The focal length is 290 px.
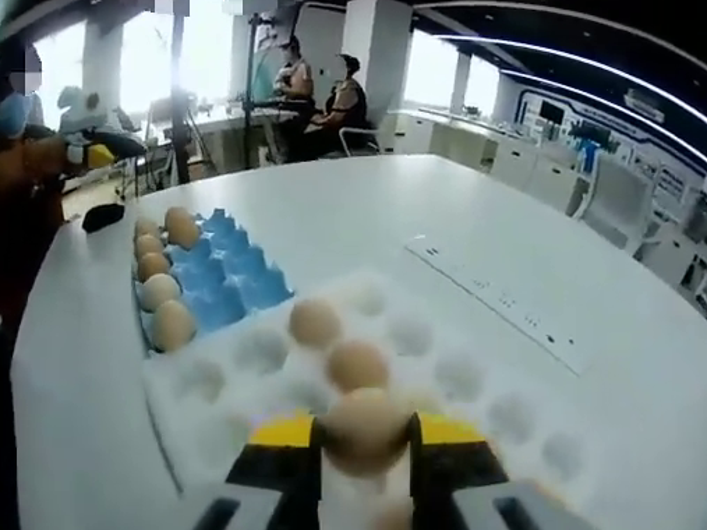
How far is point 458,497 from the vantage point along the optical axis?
49 mm

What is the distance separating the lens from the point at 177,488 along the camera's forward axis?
12.4cm

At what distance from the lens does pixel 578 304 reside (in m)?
0.333

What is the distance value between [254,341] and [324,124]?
2081 mm

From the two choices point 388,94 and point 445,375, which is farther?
point 388,94

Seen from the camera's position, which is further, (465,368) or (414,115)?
(414,115)

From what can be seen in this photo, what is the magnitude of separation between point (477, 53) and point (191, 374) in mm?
7521

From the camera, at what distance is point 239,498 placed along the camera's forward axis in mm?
49

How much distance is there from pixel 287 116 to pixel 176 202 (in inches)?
69.17

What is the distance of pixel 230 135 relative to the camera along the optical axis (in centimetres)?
215.2

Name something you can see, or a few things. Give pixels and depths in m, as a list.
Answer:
- long flat white strip (502, 300): 0.327 m
- blue egg tray (230, 276): 0.260 m
- white tray (230, 384): 0.176 m

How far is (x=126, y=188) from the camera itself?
7.940ft

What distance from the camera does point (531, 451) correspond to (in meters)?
0.140

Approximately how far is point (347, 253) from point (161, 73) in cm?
412.5

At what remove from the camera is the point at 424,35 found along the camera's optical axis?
4.300 metres

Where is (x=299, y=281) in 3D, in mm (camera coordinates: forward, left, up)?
(322, 61, -18)

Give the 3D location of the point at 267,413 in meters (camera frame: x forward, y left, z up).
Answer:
(0.162, 0.056, -0.093)

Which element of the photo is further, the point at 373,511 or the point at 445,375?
the point at 445,375
